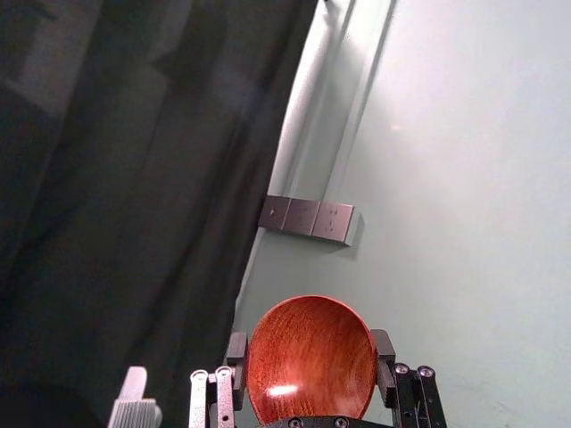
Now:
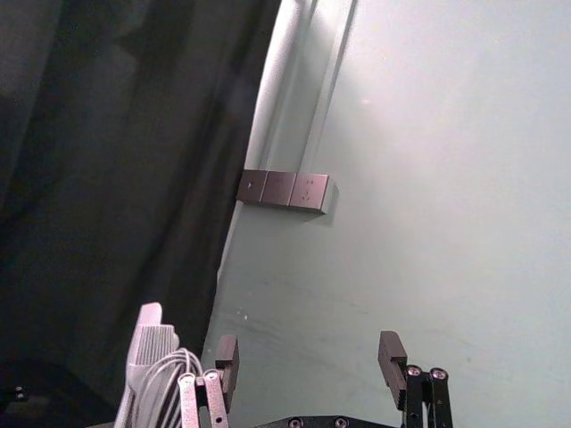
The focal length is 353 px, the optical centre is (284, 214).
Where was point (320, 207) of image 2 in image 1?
[344, 239]
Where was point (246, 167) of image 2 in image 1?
[269, 193]
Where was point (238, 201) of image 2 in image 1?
[260, 228]
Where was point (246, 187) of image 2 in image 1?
[269, 214]
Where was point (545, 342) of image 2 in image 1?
out of view
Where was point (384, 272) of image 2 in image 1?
[410, 314]
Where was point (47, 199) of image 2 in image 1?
[69, 224]
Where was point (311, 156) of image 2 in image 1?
[337, 184]
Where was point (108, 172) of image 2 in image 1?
[129, 197]
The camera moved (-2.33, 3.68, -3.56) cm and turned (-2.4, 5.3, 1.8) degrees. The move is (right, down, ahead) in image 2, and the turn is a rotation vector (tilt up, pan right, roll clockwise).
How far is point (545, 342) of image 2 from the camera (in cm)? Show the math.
Match in image 1: out of view, so can't triangulate
Depth: about 57.3 cm
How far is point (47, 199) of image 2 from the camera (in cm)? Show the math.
Match in image 1: (69, 224)
Lens distortion: small
Corrected for the turn = (69, 224) rotated by (2.4, -5.3, -1.8) degrees = (22, 217)
Disparity in x = 22 - 47 = -25 px
Pixels from centre = 22 - 284 = -262 px
Depth = (focal length * move right - pixels from centre * move ahead) / disparity = (353 * (-2.33) - (-262) * (-3.56)) / (-25) = (-822.49 - 932.72) / (-25) = -1755.21 / (-25) = 70.2 cm
